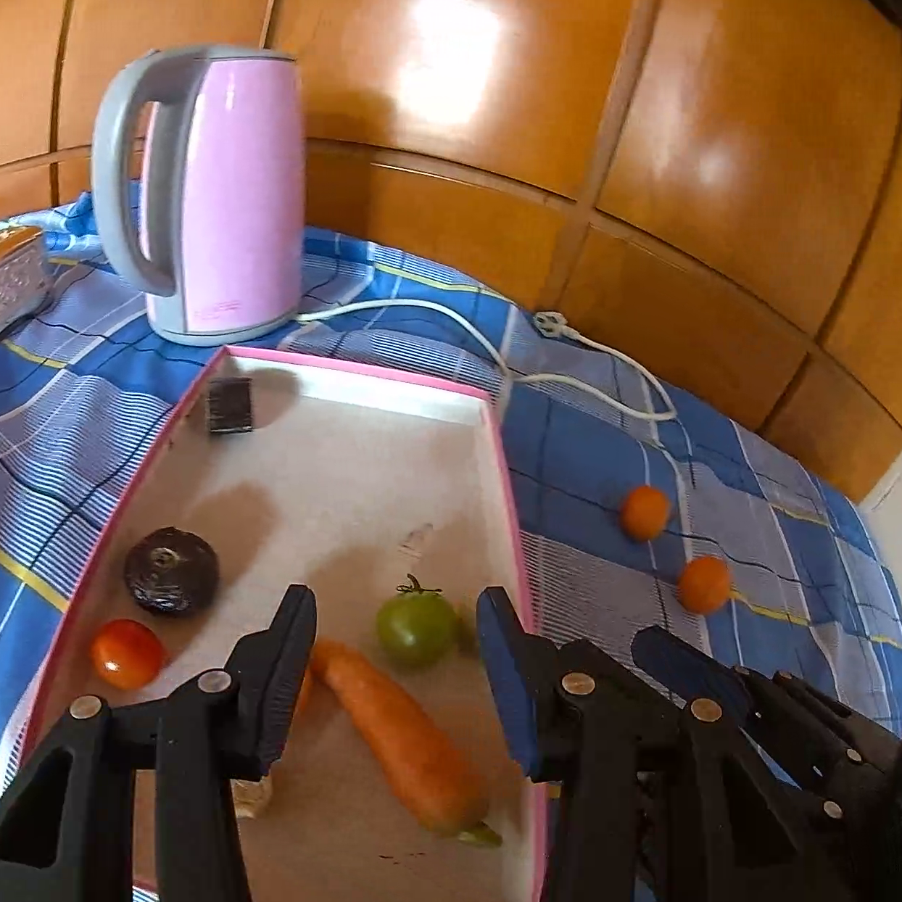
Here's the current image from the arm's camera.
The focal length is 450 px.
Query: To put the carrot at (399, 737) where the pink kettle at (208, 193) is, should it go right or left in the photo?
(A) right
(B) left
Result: (B) left
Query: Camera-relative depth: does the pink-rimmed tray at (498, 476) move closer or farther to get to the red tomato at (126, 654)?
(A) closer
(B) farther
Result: (A) closer
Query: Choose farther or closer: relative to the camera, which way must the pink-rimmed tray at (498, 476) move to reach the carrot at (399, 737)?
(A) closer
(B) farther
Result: (A) closer
